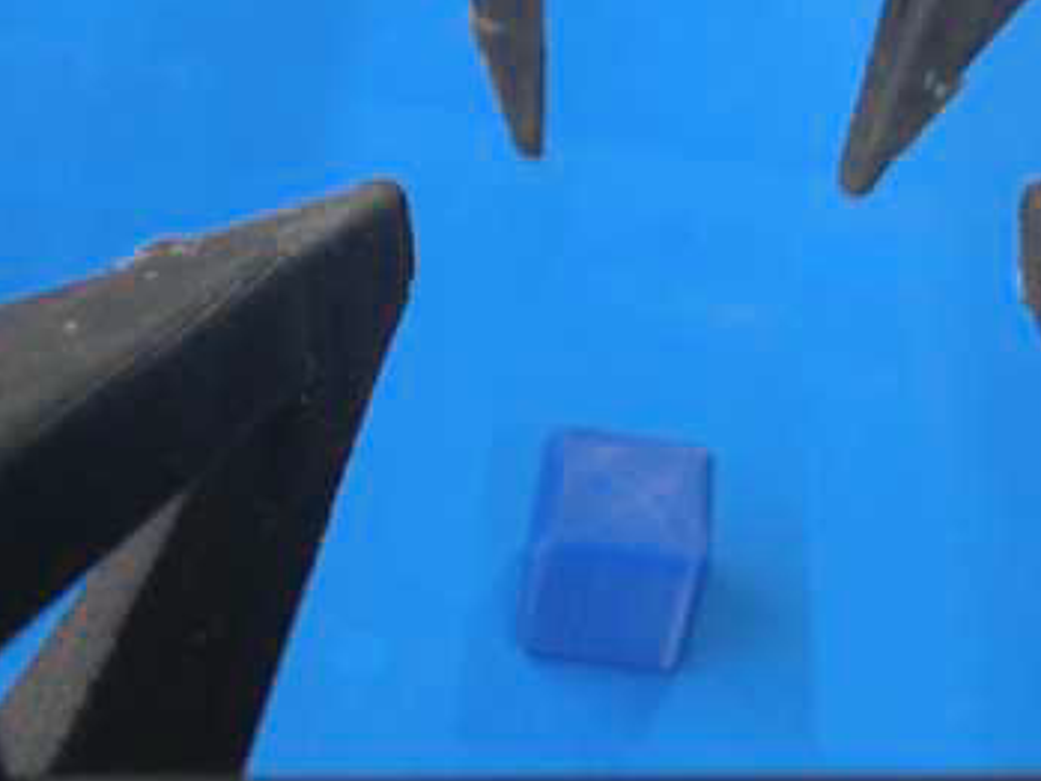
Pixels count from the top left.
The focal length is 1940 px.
What width must the gripper clear to close on the block, in cm?
3.9
Guess how far the block is from the lens. Use cm.
42.8
